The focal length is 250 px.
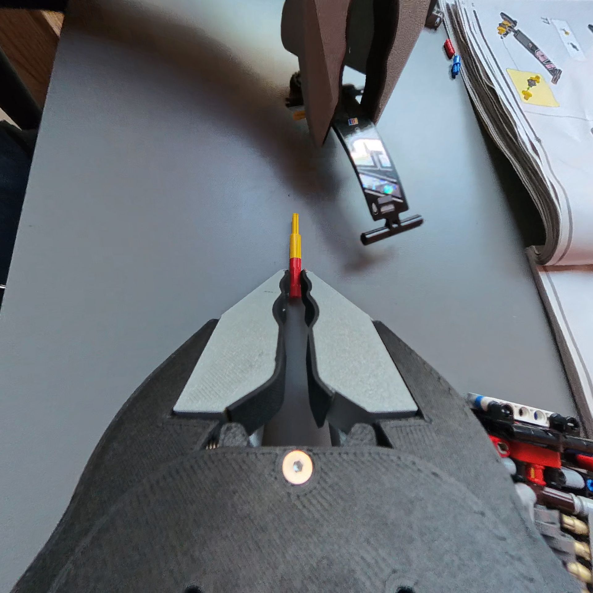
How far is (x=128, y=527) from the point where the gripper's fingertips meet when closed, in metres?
0.13

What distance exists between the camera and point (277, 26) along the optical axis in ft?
0.68

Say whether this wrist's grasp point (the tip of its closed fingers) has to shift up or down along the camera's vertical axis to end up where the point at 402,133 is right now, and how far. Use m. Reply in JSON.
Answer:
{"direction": "up", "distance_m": 0.110}

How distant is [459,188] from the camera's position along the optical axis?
0.593 feet

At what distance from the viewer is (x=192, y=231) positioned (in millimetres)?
159

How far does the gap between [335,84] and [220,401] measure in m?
0.16

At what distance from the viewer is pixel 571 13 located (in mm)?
234

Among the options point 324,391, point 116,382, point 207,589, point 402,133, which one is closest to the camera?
point 207,589

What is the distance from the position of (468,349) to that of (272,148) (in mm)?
186

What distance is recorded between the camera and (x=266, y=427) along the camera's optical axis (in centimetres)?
13.4

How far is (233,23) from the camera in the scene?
20.4 centimetres

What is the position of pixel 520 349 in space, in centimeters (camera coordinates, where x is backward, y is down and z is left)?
(-15.4, 3.3, -13.9)

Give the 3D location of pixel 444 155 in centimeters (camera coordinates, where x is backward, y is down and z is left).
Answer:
(-18.7, -10.6, -11.1)

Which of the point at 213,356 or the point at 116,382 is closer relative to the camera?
the point at 213,356

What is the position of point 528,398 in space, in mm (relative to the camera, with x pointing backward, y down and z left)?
(-147, 61, -137)

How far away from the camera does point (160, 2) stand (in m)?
0.20

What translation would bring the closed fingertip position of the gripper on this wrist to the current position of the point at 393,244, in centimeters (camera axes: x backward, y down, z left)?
(-1.4, -2.1, -6.5)

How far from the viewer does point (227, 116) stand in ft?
0.60

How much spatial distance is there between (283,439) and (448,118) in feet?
0.85

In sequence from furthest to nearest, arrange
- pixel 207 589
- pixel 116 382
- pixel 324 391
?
1. pixel 116 382
2. pixel 324 391
3. pixel 207 589

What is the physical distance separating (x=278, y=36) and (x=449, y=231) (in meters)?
0.21

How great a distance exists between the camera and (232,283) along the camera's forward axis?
153 millimetres

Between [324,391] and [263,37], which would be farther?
[263,37]

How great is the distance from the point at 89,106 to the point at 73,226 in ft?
0.31

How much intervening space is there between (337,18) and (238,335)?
0.15 m

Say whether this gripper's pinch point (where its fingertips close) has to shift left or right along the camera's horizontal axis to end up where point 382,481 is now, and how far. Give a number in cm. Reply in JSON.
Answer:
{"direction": "right", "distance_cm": 1.7}
